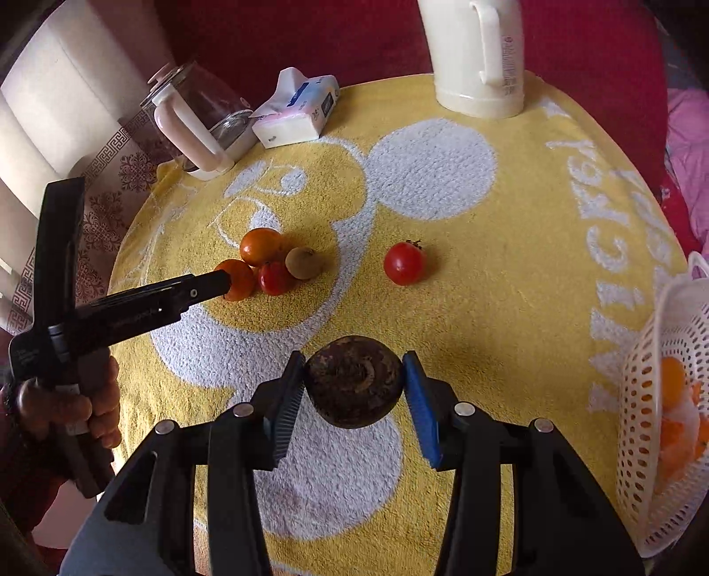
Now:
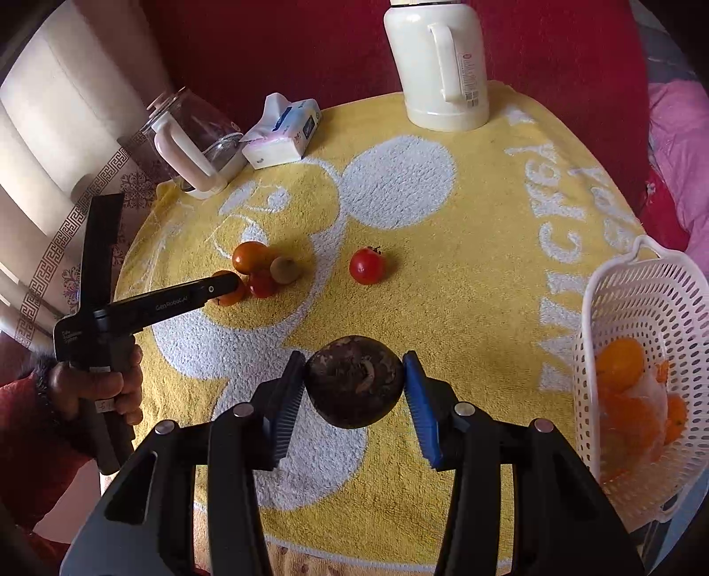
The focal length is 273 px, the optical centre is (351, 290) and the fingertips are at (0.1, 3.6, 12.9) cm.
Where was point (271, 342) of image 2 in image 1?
[286, 349]
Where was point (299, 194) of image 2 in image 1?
[318, 176]
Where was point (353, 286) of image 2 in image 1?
[387, 286]
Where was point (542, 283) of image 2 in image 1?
[591, 292]
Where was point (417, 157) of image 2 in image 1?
[452, 142]
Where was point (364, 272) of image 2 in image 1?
[403, 270]
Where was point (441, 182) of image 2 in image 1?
[482, 171]
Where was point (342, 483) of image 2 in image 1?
[370, 514]
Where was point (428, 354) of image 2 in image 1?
[476, 370]
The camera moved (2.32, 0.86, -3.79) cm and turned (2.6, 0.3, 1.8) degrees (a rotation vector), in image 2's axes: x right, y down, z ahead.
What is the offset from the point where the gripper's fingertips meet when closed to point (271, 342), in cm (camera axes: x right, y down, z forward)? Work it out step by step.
Same point in image 1: (286, 349)
Lens distortion: small
Without the rotation = (286, 349) rotated by (-2.6, -0.3, -1.8) degrees = (286, 364)
Parallax in y = 364 - 342 = 22 px
Pixels from centre = 364 - 290 = 74 px
Depth = (focal length * move down - pixels from centre * move ahead) / parallax = (273 * 0.86 - 74 * (-3.79)) / 22 = (234.78 - (-280.46)) / 22 = 515.24 / 22 = 23.4 cm
Right of the camera ≈ -7.1 cm
Down from the camera ≈ 4.6 cm
Offset = (right, down, depth) - fingertips = (-7.1, 4.6, 23.4) - (0.1, 3.6, 12.9) = (-7.2, 1.0, 10.5) cm
Would the fingertips close on that exact spot? no
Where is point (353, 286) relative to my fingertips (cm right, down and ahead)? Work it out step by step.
Same point in image 1: (387, 286)
Lens distortion: small
Without the rotation = (387, 286) rotated by (-2.6, -0.3, -1.8) degrees = (386, 297)
Parallax in x = 386 - 353 = 33 px
Pixels from centre = 386 - 351 = 35 px
Depth = (focal length * move right - pixels from centre * move ahead) / parallax = (273 * 2.32 - 35 * (-3.79)) / 33 = (633.36 - (-132.65)) / 33 = 766.01 / 33 = 23.2 cm
Right of the camera = (x - centre x) * depth / focal length = (353 - 351) * 23.2 / 273 = 0.2 cm
Down from the camera = (y - centre y) * depth / focal length = (286 - 290) * 23.2 / 273 = -0.3 cm
Offset = (right, down, depth) - fingertips = (0.2, -0.3, 23.2) - (0.1, 3.6, 12.9) = (0.1, -3.9, 10.3) cm
Would the fingertips close on that exact spot? no
